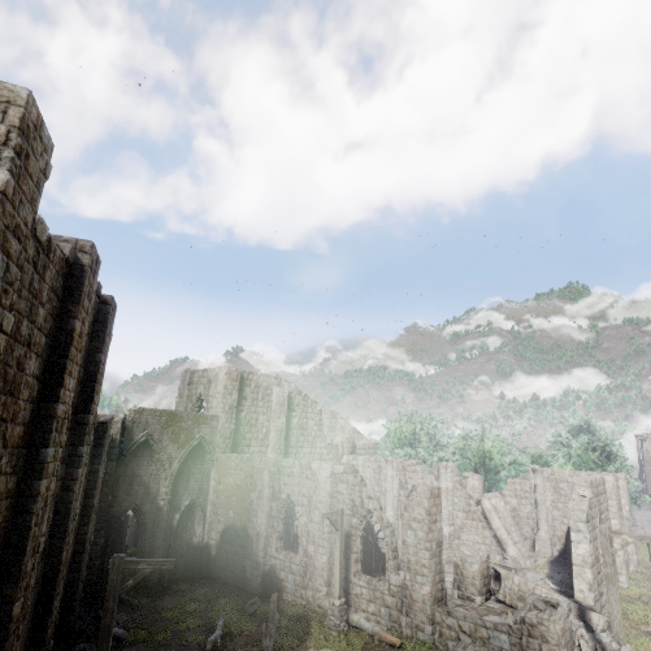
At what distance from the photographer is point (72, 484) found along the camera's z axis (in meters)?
12.6

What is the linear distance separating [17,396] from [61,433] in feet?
8.04

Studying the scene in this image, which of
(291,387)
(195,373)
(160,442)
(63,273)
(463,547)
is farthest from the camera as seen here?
(291,387)

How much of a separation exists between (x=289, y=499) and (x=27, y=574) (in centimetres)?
1615

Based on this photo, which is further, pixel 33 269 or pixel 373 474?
pixel 373 474

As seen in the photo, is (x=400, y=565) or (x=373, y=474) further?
(x=373, y=474)

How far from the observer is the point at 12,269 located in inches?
233

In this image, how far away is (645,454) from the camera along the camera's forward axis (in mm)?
71368

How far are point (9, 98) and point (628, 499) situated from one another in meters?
37.7

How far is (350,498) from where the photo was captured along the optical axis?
69.0ft

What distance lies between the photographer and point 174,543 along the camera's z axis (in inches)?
989

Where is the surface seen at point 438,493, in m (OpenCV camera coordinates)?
(5.01, 7.53, 19.09)

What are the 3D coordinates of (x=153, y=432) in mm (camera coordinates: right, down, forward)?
(-10201, 6314, 24295)

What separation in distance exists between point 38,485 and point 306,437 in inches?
1084

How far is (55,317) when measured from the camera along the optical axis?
30.8 ft

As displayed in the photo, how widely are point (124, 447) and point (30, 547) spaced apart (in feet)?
48.7

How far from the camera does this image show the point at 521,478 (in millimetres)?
33824

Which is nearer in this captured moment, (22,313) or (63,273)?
(22,313)

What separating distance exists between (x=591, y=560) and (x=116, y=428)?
24332 millimetres

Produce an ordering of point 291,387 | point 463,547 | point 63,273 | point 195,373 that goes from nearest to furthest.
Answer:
point 63,273 → point 463,547 → point 195,373 → point 291,387

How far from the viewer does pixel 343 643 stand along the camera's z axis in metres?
15.9

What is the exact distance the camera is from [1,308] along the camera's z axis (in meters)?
5.78

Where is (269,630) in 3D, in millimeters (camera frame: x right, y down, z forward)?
(-2004, 10711, 14752)
